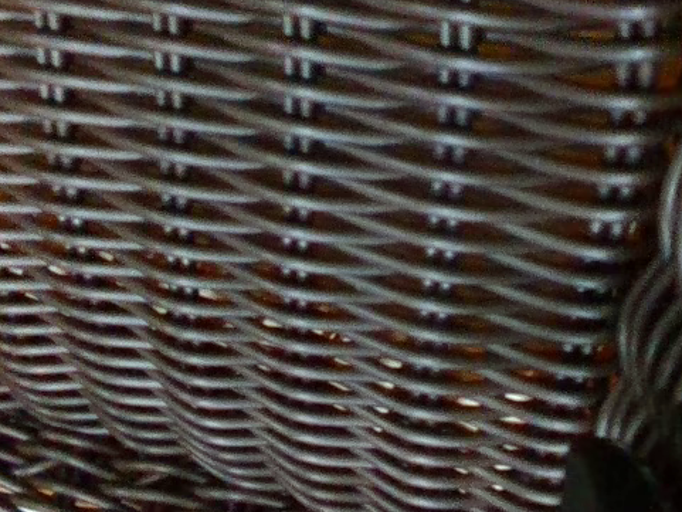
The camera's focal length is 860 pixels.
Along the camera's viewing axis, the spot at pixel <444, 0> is 15.3 centimetres out.
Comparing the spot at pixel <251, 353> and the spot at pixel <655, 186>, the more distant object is the spot at pixel <251, 353>.
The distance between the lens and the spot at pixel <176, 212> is 18.6 centimetres.
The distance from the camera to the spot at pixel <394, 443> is 19.1 centimetres.
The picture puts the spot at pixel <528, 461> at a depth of 17.9 centimetres.
